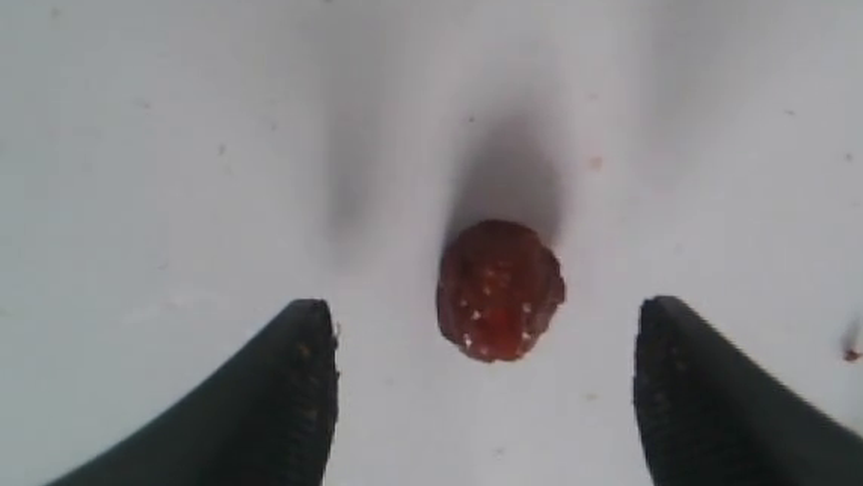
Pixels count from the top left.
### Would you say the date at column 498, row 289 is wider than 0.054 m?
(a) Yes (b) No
b

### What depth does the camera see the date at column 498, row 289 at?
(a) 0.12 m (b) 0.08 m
a

